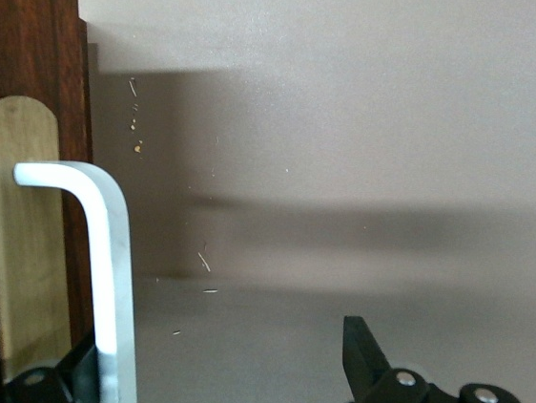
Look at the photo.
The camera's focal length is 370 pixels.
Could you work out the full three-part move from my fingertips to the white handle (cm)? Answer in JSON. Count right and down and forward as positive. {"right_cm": -4.7, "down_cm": -6.6, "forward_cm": -3.4}
